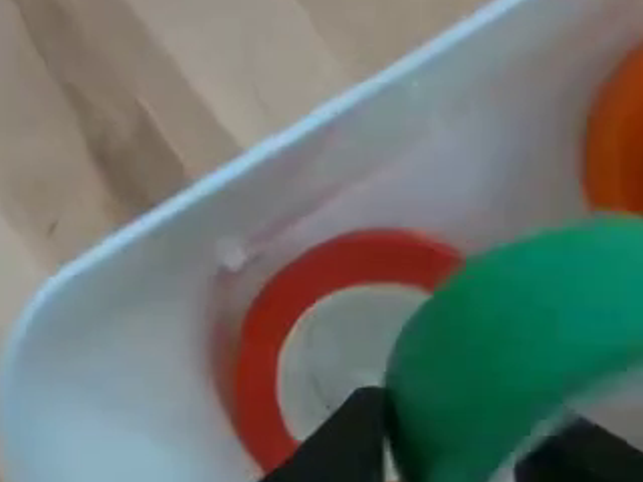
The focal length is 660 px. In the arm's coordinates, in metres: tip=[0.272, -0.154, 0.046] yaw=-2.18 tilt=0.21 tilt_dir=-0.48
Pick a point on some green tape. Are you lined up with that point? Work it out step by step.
Green tape: pixel (573, 388)
Spot straight below the gripper: (462, 427)
Offset right in the picture: about 0.011 m
Offset up in the picture: about 0.015 m
Picture right, in the arm's axes = (cos(yaw), sin(yaw)) = (cos(-2.18), sin(-2.18)) = (-0.572, -0.820)
Picture up, in the arm's axes = (-sin(yaw), cos(yaw)) = (0.820, -0.572)
Move = offset right * picture right + offset up * picture up = 0.011 * (-0.572, -0.820) + 0.015 * (0.820, -0.572) = (0.006, -0.018) m
Goal = tip + move = (0.272, -0.154) + (0.006, -0.018) = (0.278, -0.172) m
Length of the move = sqrt(0.006^2 + (-0.018)^2) = 0.019 m
Lined up (within 0.02 m)? 0.019 < 0.02, so yes
